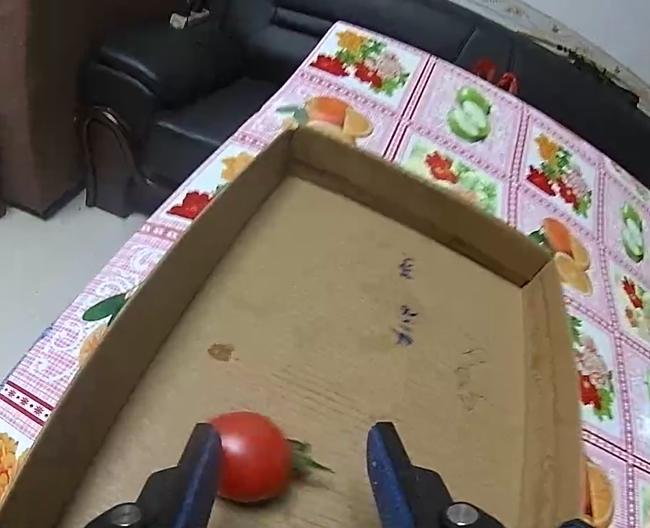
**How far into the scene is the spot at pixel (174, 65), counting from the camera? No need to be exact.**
Approx. 1.03 m

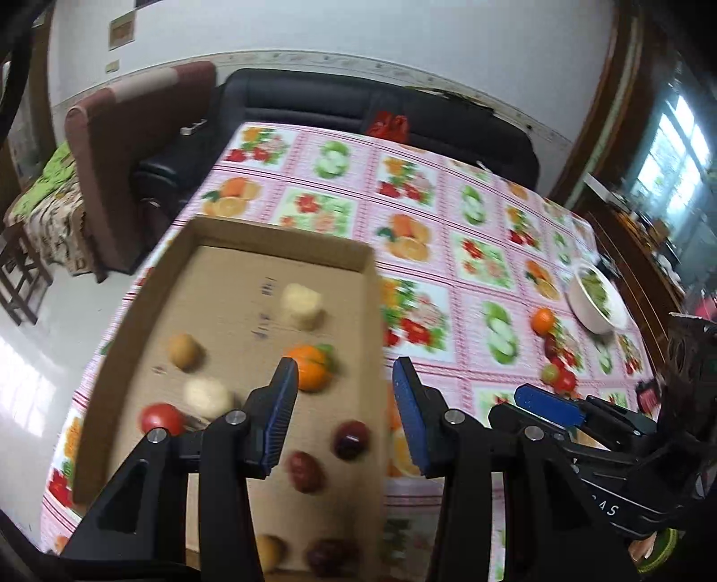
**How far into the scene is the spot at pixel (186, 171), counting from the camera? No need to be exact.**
Approx. 0.94 m

